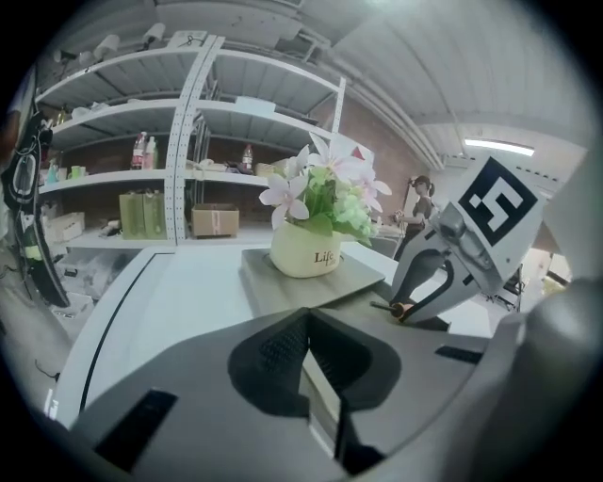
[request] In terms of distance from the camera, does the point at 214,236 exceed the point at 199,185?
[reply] no
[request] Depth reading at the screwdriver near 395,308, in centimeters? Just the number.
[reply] 15.5
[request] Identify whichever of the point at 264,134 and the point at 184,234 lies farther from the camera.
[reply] point at 264,134
